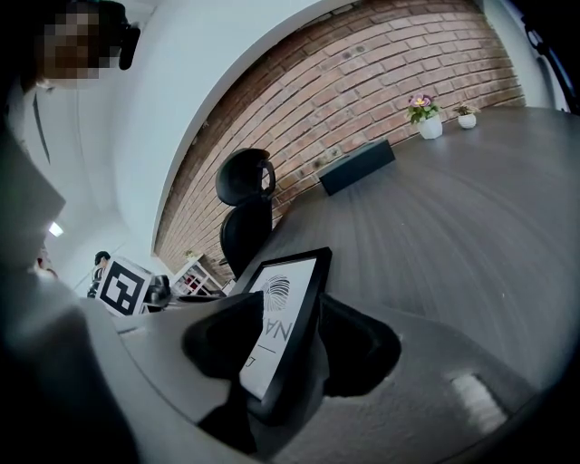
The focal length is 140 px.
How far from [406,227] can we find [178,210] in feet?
5.312

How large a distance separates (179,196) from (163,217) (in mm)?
657

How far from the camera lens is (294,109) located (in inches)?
19.86

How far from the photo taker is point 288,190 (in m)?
0.730

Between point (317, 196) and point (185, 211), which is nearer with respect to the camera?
point (317, 196)

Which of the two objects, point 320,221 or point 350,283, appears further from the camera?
point 320,221

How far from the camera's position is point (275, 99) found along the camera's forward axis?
49.4 cm

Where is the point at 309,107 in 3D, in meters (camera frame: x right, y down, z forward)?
(0.082, -0.518, 0.484)

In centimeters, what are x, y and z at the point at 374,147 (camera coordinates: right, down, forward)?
(24.3, -22.8, 32.8)

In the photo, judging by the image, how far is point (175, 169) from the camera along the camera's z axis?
0.791 meters

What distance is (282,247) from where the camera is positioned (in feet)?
1.048

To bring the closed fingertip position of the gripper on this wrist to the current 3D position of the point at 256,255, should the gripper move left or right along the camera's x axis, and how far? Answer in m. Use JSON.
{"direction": "left", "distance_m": 0.087}

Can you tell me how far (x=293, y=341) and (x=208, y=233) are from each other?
1304 millimetres

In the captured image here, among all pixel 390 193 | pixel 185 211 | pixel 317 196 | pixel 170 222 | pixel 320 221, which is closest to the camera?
pixel 390 193

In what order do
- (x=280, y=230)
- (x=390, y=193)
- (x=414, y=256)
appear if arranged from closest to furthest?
(x=414, y=256)
(x=390, y=193)
(x=280, y=230)

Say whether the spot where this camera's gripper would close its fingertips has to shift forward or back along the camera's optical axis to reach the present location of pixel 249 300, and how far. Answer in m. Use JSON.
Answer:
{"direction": "back", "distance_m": 0.027}

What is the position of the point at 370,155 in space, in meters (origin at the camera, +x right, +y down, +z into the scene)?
(0.231, -0.206, 0.340)

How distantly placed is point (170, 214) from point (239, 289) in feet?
5.199

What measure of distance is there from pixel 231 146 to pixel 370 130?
0.705 m

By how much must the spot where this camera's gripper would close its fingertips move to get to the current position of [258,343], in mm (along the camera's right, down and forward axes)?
(-28, 77, 18)

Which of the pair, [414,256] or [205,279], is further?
[205,279]

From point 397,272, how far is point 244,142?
0.809 m

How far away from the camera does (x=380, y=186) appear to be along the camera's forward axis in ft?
0.887

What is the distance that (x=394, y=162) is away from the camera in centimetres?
32.1

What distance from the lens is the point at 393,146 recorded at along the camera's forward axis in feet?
1.494

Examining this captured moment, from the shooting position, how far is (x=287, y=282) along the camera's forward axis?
191mm

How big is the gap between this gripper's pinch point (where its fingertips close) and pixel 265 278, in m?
0.137
